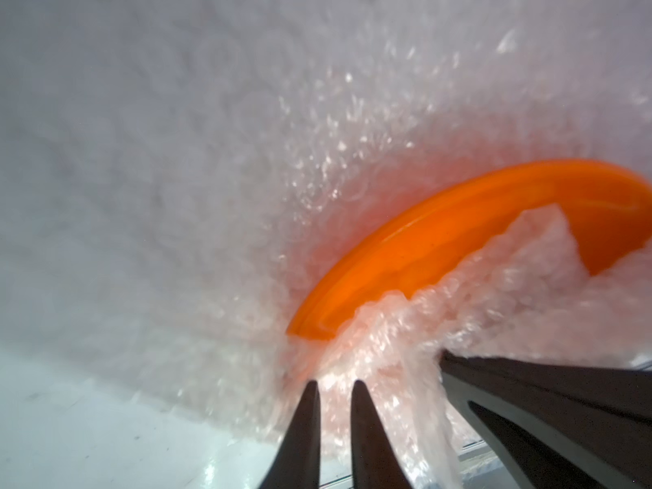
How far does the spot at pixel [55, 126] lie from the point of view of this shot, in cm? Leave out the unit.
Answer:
6.0
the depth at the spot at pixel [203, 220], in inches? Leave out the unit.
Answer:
3.1
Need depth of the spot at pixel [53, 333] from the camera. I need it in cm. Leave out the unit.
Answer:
9.4
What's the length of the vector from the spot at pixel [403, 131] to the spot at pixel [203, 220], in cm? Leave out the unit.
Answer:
5.9
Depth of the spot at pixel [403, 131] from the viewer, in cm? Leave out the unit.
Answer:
7.0
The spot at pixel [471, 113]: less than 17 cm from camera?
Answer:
Yes.
